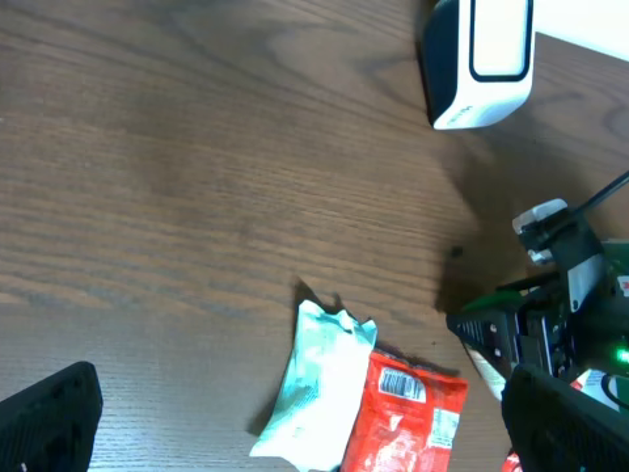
For the next grasp on the red snack bag at pixel 413,399, shift left or shift right?

right

Say whether I should move up or down, in my camera's view, to point at the red snack bag at pixel 413,399.

down

Would a 20 inches advance of the TCP along its approach vector fall short of the red snack bag at pixel 413,399?

no

